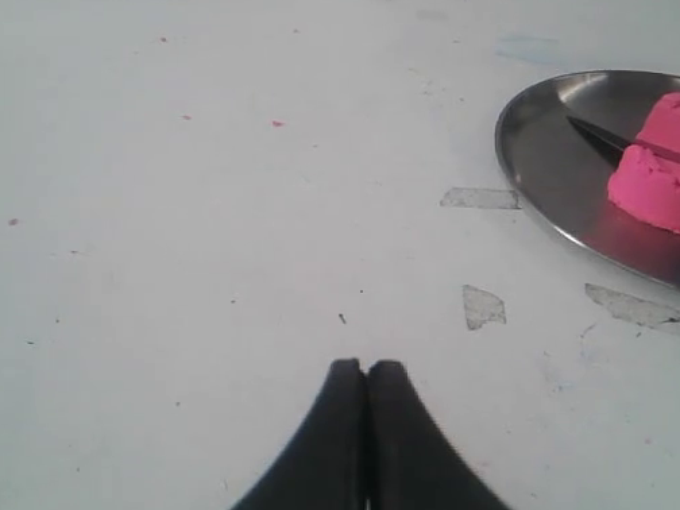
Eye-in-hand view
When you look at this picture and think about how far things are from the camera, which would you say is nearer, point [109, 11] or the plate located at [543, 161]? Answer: That would be the plate located at [543, 161].
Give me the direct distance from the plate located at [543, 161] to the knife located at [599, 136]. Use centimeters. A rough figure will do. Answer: It's about 6 centimeters.
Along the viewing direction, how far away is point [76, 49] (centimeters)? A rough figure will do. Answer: Estimated at 53 centimeters.
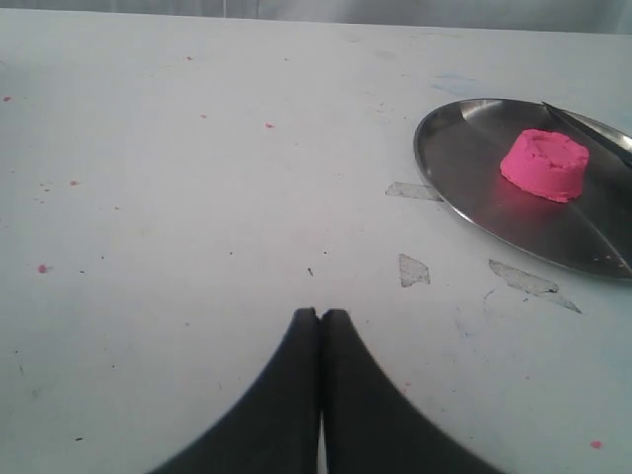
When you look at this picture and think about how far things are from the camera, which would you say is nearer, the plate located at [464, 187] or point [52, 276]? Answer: That would be point [52, 276].
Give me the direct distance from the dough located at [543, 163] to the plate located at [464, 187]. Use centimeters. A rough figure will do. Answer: It's about 6 centimeters.
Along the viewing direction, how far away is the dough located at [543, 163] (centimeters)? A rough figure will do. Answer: Estimated at 40 centimeters.
